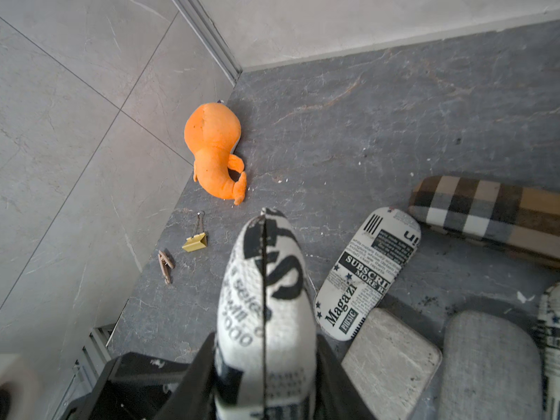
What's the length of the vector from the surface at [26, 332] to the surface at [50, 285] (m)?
Approximately 0.092 metres.
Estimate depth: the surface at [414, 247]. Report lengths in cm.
Somewhere near 26.9 centimetres.
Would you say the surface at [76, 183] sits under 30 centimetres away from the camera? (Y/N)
N
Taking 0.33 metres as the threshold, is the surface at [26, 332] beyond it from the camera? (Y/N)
Y
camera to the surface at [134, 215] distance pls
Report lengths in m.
Its depth is about 0.554 metres.
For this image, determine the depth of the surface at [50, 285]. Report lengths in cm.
Maybe 45.3 centimetres.
